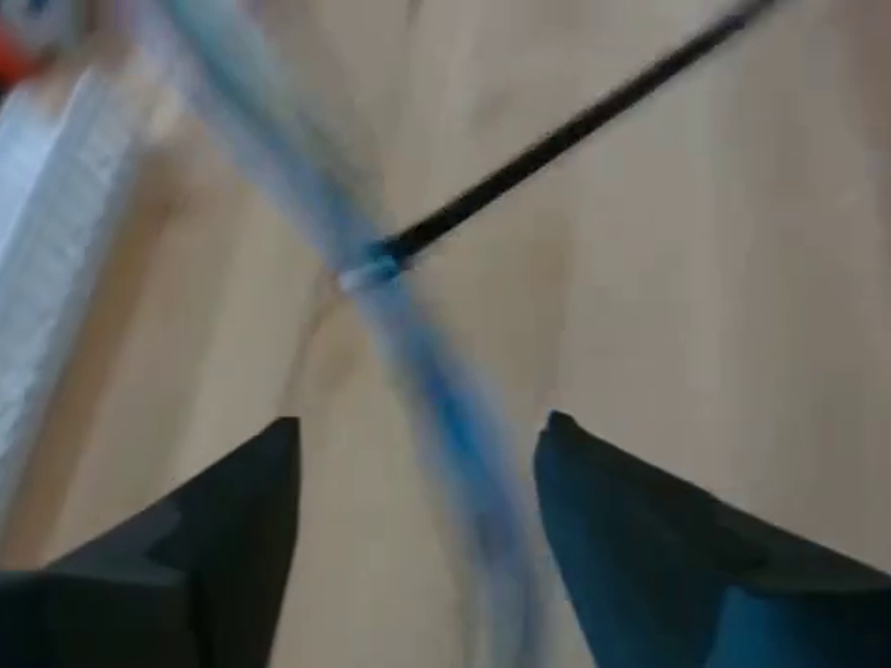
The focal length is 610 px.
Prompt: Tell me how much farther the gripper must advance to line up with the thin dark strip.
A. 14 centimetres B. 8 centimetres
Response: A

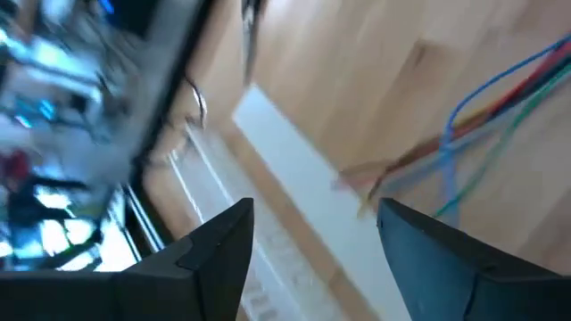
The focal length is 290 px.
Prompt: Tell me how much farther the gripper must advance to line up with the white strip at (304, 172).
A. 8 centimetres B. 17 centimetres C. 5 centimetres D. 11 centimetres
Response: B

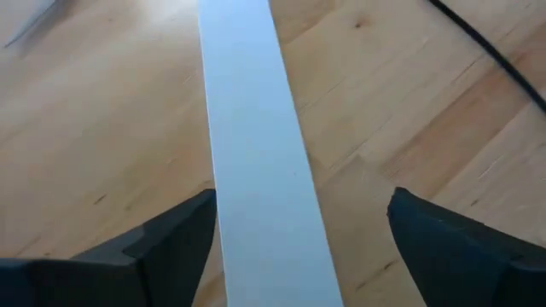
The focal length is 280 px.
Prompt: Tell me how much farther the gripper must advance to line up with the thin black strip at (467, 28).
A. 22 centimetres B. 44 centimetres C. 6 centimetres D. 11 centimetres
Response: D

